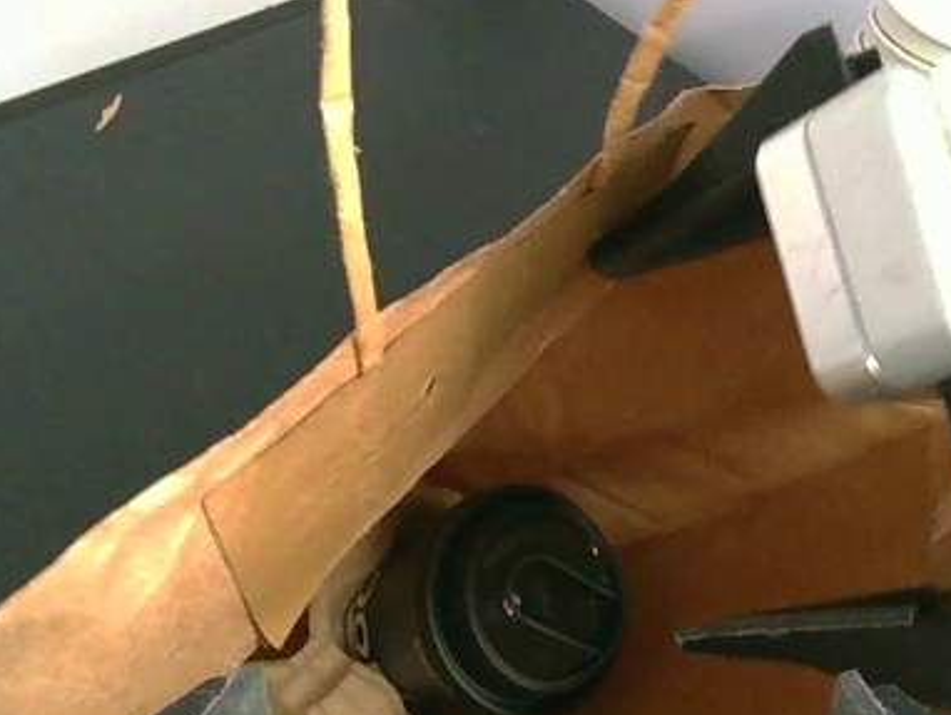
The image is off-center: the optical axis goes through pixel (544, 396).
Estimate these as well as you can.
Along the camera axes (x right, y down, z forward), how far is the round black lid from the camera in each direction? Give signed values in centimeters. (-0.8, 6.7, 36.8)
